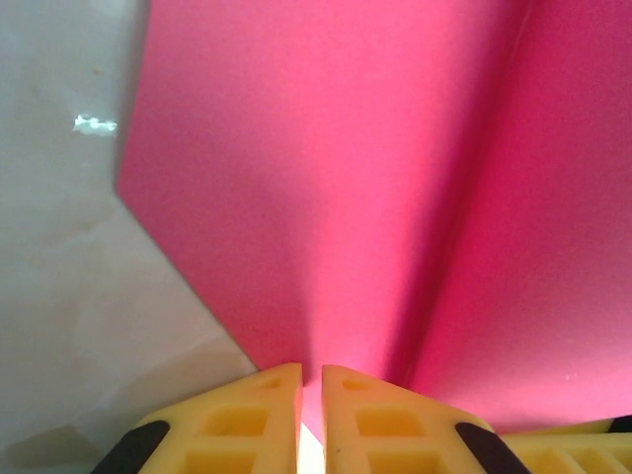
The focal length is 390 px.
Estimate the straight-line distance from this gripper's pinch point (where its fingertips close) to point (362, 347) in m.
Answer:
0.015

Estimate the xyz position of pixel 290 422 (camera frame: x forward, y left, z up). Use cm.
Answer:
(6.4, 0.3, -3.0)

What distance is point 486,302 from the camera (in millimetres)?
93

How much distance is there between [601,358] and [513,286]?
2.9 cm

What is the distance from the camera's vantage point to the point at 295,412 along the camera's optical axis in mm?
74

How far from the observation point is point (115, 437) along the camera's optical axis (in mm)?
69

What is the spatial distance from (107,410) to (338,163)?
60 millimetres

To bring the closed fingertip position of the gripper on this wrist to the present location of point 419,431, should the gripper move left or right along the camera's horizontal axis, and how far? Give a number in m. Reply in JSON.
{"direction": "right", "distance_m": 0.018}

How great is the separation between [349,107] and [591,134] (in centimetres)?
4.9

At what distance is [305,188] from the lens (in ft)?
0.238

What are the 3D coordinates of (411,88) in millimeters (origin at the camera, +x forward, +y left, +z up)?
(75, -20, 29)

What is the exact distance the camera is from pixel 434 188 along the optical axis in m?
0.088

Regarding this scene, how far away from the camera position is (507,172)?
85 mm

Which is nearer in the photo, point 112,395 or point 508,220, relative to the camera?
point 112,395

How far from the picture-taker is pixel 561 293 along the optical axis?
0.288 ft

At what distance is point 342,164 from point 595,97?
0.051 metres

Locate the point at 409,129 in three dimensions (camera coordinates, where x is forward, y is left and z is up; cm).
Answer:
(7.8, -2.0, 2.2)

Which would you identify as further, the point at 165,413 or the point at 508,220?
the point at 508,220

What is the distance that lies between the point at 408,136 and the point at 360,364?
0.057 metres

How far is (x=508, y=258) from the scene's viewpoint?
0.291 feet

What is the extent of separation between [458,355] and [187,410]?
0.223 feet

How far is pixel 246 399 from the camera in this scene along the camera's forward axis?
2.81 inches

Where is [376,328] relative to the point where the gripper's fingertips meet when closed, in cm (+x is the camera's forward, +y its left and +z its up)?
(0.3, -1.6, 1.2)
